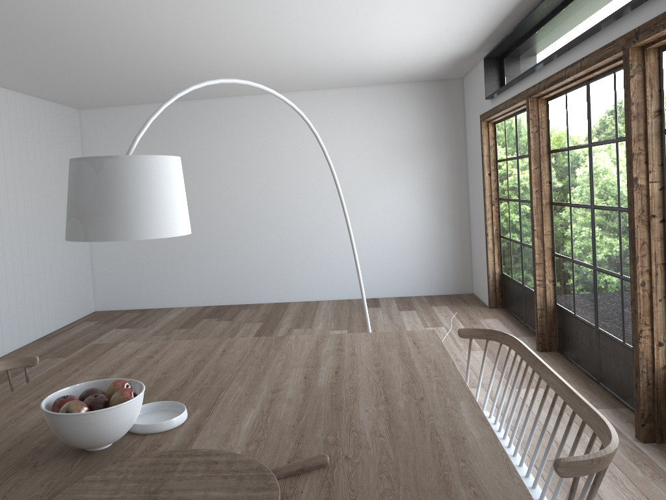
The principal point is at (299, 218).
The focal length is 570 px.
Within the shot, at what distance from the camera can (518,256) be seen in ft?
19.5

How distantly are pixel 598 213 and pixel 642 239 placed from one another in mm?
841

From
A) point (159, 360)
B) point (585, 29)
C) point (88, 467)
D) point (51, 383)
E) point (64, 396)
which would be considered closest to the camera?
point (88, 467)

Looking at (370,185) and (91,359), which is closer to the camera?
(91,359)

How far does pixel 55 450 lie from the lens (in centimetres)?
182

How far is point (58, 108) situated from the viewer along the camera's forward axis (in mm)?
7437

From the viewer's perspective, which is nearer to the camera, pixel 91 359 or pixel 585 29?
pixel 91 359

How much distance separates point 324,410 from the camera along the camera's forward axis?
2007 mm

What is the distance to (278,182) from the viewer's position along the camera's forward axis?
25.6 ft

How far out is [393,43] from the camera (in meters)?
5.43

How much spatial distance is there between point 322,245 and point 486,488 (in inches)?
251

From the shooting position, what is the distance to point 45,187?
7.03 metres

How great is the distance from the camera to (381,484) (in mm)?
1488

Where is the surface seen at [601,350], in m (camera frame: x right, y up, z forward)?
(2.12, -0.92, 4.03)

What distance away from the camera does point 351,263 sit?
7.78 meters

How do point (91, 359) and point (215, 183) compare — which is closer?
point (91, 359)

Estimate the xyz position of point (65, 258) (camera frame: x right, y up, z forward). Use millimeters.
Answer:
(-3018, -510, 7400)

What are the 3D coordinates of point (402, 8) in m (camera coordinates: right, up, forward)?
(0.78, 1.60, 4.37)

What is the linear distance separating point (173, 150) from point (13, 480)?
259 inches

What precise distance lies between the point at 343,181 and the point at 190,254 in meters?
2.34

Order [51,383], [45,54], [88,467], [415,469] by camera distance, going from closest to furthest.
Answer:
1. [415,469]
2. [88,467]
3. [51,383]
4. [45,54]

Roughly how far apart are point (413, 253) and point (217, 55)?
149 inches

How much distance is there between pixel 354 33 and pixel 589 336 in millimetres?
3074
